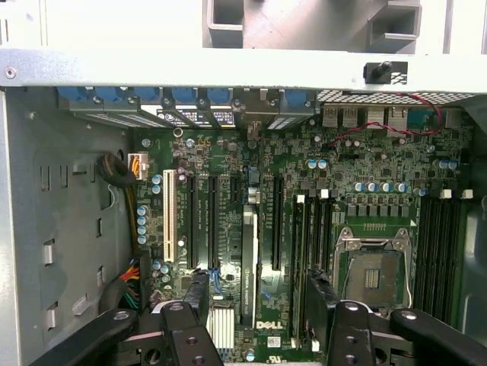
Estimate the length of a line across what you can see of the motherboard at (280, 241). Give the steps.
Actual span ≈ 30.1 cm
Endpoints: (149, 250), (458, 229)
Apparent span = √((458 - 149)² + (250 - 229)²) = 310 px
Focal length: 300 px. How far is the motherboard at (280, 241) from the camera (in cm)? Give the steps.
Depth = focal length × actual span / apparent span = 300 × 30.1 / 310 = 29.1 cm
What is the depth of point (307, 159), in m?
0.284
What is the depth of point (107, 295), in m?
0.231
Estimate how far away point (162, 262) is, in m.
0.289
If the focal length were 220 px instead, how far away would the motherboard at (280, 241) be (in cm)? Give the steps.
Depth = focal length × actual span / apparent span = 220 × 30.1 / 310 = 21.4 cm
